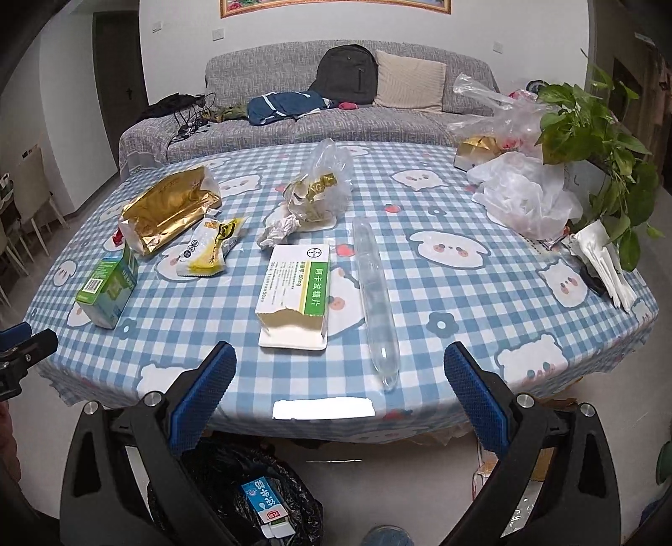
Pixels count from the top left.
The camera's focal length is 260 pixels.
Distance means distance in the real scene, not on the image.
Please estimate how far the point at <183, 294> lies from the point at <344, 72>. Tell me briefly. About 147.9cm, straight-line.
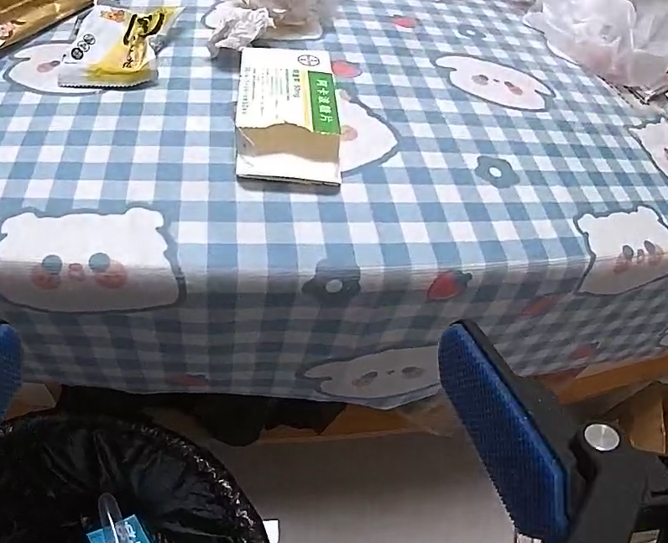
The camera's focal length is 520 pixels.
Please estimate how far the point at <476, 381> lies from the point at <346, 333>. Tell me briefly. About 20.3cm, straight-line.
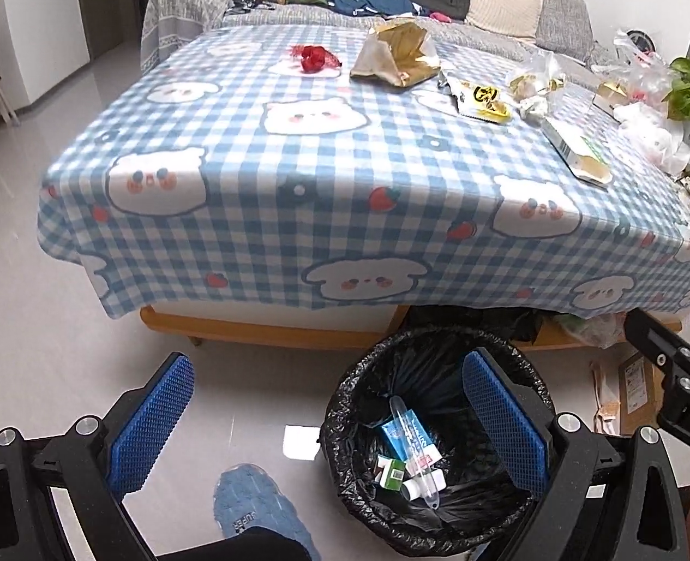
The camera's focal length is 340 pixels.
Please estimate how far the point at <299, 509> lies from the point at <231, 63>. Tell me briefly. About 72.9cm, straight-line.
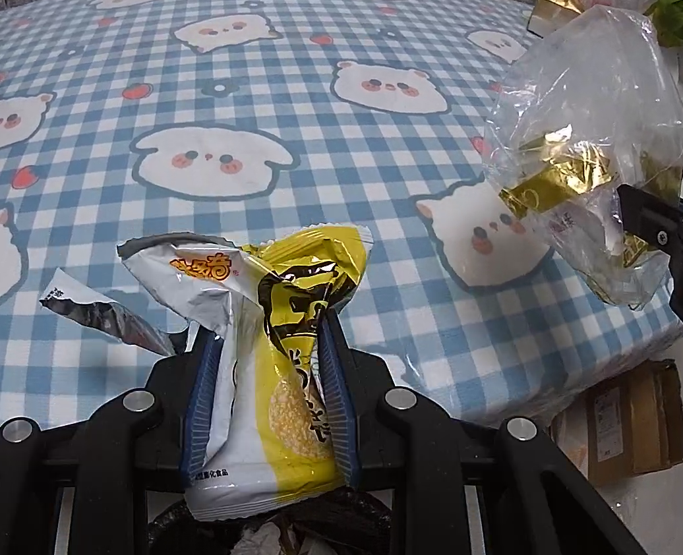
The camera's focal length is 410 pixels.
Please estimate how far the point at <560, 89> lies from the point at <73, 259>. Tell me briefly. About 25.9cm, straight-line.
